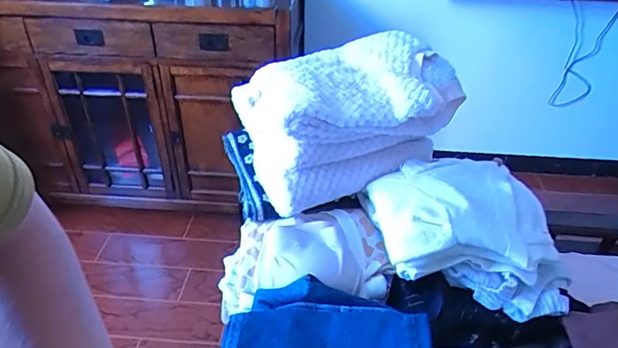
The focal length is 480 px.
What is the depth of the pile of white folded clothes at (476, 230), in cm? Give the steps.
Endpoints: (361, 205), (543, 206)
True span ≈ 27.6 cm
Apparent span = √((543 − 361)² + (206 − 205)²) = 182 px
Distance = focal length × true span ÷ apparent span = 480 × 27.6 ÷ 182 = 72.8 cm
